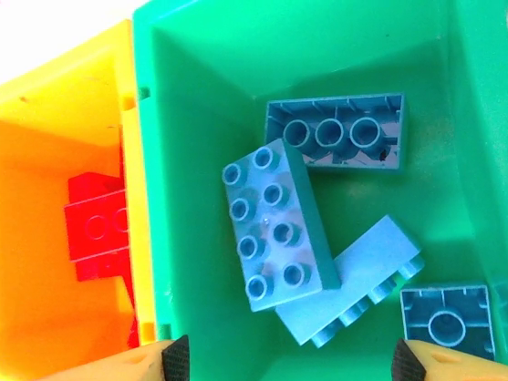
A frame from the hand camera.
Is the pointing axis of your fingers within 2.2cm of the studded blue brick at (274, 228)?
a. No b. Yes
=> b
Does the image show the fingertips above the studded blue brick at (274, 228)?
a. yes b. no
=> b
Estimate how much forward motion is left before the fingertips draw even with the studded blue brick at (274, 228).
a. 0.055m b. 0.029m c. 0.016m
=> a
